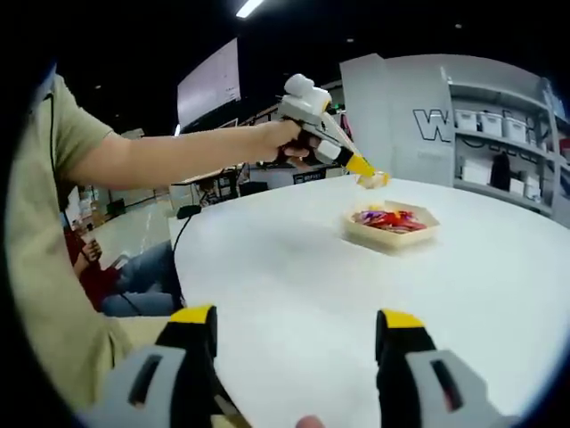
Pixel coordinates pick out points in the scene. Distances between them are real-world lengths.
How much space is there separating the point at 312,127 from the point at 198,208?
21.27 inches

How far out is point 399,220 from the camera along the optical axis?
0.32 meters

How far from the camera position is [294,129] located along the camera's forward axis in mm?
250

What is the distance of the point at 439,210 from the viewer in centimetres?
43.4

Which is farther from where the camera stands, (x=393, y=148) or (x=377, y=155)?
(x=377, y=155)

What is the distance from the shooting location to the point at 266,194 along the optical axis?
2.567ft

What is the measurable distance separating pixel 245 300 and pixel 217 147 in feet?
0.72

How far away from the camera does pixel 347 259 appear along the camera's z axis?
0.893ft

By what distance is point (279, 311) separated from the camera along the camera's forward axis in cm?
18.7

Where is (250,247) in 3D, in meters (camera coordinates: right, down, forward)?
(-0.079, 0.042, 0.337)

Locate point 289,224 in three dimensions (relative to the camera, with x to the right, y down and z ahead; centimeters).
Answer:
(-0.9, -0.1, 43.3)

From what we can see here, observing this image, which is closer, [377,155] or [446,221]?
[446,221]

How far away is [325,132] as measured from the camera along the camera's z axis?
0.883 ft

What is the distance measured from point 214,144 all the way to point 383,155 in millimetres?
2614

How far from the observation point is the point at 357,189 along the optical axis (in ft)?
2.47

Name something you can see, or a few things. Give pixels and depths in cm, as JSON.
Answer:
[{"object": "bench", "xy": [294, 268], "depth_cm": 26.3}]

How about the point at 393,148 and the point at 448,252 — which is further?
the point at 393,148

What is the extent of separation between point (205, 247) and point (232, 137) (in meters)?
0.22
